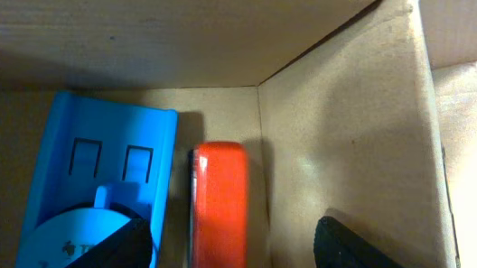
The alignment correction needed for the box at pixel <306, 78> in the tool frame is 2.9 centimetres to the right and 4.4 centimetres up.
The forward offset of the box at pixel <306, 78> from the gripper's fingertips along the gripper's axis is 3.8 centimetres.
